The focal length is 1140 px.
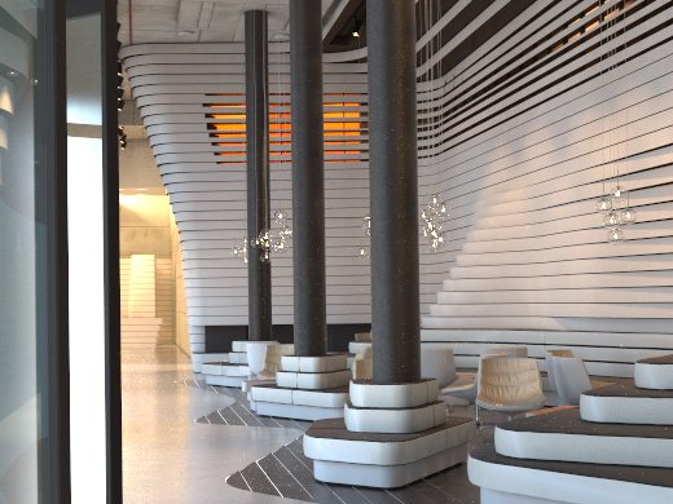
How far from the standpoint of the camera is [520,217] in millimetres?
15771

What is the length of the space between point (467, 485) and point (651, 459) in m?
2.07

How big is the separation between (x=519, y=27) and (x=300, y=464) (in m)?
9.17

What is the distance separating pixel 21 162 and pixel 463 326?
14.4 metres

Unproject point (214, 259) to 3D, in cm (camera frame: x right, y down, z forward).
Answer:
(-230, 14, 2155)

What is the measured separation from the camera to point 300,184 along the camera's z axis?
13.0 meters

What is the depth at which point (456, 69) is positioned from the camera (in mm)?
19920

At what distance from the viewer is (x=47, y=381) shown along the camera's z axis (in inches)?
73.4

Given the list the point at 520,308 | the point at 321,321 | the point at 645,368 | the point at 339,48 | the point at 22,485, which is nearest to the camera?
the point at 22,485

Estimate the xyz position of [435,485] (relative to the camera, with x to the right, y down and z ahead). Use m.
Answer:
(0.71, 1.68, 8.15)

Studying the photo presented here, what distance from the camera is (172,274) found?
39.3 metres

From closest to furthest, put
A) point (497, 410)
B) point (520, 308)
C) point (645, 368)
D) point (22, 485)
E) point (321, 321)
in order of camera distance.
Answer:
point (22, 485) → point (645, 368) → point (497, 410) → point (321, 321) → point (520, 308)

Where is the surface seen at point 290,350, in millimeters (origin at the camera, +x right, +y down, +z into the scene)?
(-610, 1324, 15219)

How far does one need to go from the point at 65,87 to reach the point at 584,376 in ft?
31.0

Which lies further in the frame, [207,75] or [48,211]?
[207,75]

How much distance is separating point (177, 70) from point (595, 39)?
9917mm

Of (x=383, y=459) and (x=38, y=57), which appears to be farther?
(x=383, y=459)

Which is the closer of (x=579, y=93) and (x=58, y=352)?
(x=58, y=352)

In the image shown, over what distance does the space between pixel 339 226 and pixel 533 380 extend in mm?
10889

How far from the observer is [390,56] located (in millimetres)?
8654

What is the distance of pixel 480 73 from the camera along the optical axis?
18335mm

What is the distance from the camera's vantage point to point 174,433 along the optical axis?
11651mm

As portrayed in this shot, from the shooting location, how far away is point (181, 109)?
21350mm
